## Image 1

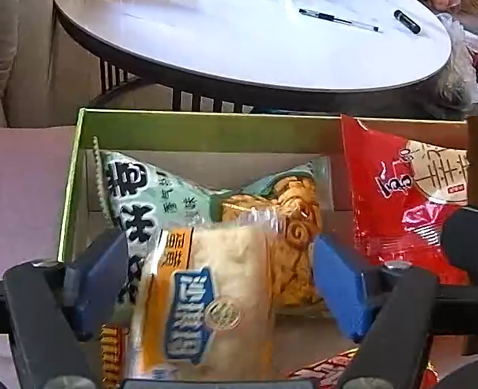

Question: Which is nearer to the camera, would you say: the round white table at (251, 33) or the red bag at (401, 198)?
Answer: The red bag

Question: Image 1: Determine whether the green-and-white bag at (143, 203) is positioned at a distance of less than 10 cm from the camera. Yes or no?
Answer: No

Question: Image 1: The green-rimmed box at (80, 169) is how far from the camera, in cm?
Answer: 21 cm

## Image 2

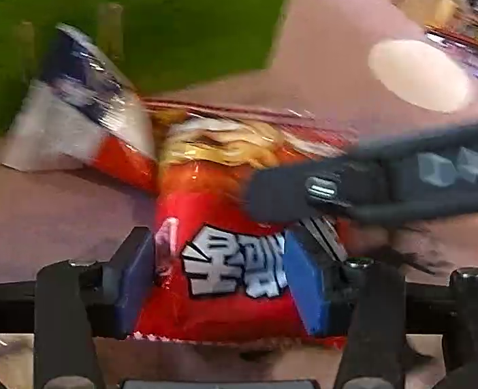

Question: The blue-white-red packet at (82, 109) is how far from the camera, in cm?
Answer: 18 cm

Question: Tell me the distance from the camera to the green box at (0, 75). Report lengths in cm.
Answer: 18 cm

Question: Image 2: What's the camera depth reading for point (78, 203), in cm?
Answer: 19 cm

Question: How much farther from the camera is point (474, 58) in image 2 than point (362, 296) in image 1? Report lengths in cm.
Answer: 31 cm

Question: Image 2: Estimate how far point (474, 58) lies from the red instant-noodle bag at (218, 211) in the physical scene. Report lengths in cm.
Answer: 36 cm

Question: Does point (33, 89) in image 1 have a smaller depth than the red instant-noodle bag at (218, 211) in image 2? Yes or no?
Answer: No

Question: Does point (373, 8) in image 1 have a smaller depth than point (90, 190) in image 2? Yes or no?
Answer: No

